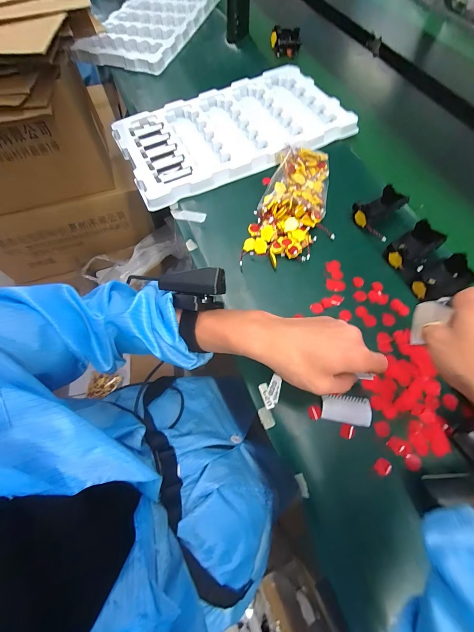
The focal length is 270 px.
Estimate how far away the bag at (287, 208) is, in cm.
44.6
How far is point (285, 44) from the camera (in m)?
0.661
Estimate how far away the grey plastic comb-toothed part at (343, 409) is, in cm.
32.4
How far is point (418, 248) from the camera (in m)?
0.381
